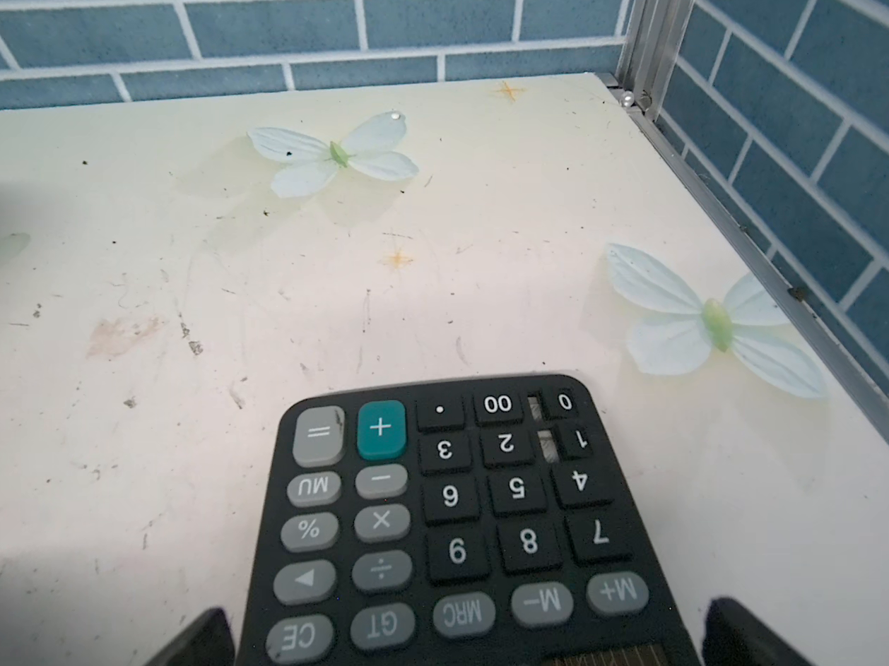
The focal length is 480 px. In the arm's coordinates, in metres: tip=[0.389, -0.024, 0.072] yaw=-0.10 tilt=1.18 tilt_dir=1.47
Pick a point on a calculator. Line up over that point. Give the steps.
Calculator: pixel (455, 534)
Spot straight below the gripper: (455, 663)
Error right in the picture ≈ 0.000 m
Error up in the picture ≈ 0.032 m
Picture right, in the arm's axes = (cos(yaw), sin(yaw)) = (cos(-0.10), sin(-0.10)) = (0.995, -0.100)
Picture up, in the arm's axes = (-sin(yaw), cos(yaw)) = (0.100, 0.995)
Move = error right * picture right + error up * picture up = 0.000 * (0.995, -0.100) + 0.032 * (0.100, 0.995) = (0.003, 0.032) m
New position = tip + move = (0.389, -0.024) + (0.003, 0.032) = (0.392, 0.008) m
Length of the move = sqrt(0.003^2 + 0.032^2) = 0.032 m
Already lined up (within 0.02 m)? 0.032 >= 0.02, so no
